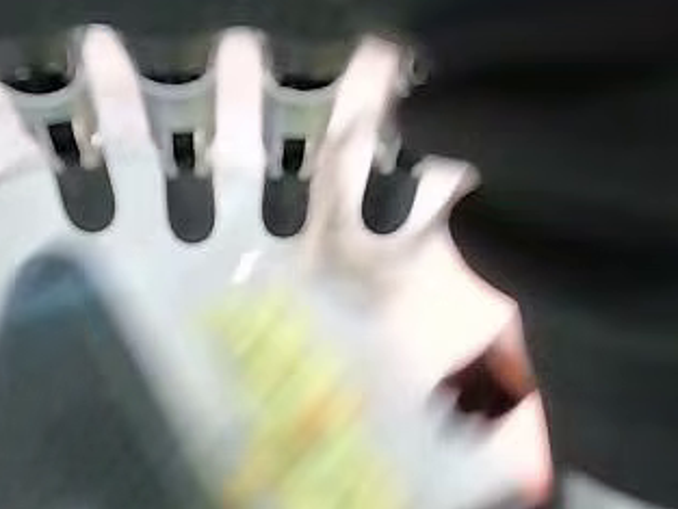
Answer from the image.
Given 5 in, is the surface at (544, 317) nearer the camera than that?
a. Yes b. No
a.
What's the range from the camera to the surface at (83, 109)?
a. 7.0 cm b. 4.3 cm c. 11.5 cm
c.
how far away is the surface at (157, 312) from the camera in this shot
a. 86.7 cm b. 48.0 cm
b.
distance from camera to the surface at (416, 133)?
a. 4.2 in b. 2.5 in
b.
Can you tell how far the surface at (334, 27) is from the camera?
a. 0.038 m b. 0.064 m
b.
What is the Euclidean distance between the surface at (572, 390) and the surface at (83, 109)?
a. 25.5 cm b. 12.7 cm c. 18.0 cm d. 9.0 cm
d.
